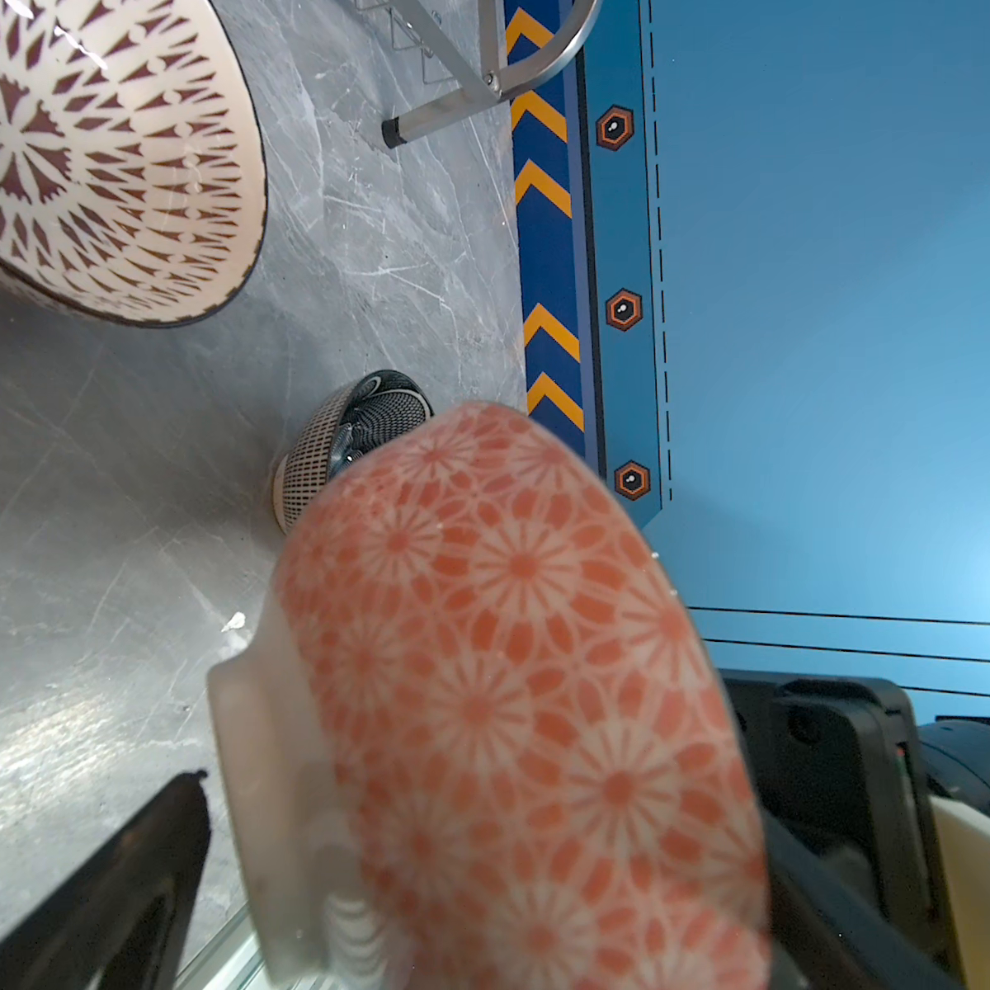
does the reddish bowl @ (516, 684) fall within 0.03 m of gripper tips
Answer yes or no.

no

